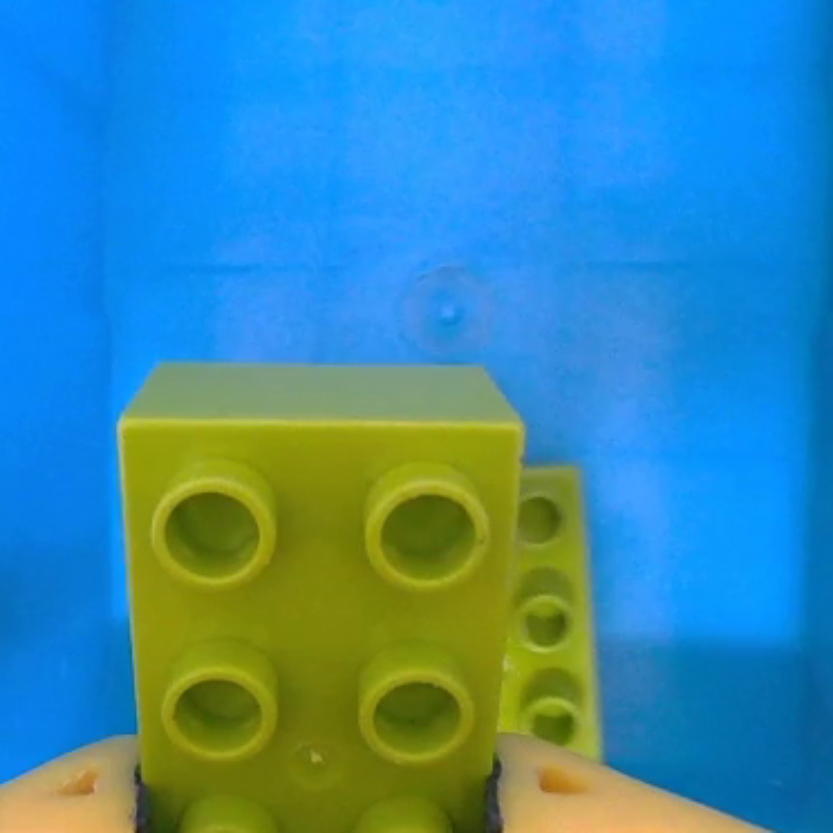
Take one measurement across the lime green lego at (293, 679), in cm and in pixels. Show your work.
Actual span ≈ 3.1 cm
Edges: (137, 679), (500, 679)
Span in the image = 500 − 137 = 363 px
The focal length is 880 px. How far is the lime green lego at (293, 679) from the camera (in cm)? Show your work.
Distance = focal length × actual span / span in the image = 880 × 3.1 / 363 = 7.5 cm
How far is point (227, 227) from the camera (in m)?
0.164
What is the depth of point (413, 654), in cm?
7.1
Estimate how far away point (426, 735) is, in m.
0.074
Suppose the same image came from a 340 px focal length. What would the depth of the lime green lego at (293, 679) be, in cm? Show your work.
Distance = focal length × actual span / span in the image = 340 × 3.1 / 363 = 2.9 cm
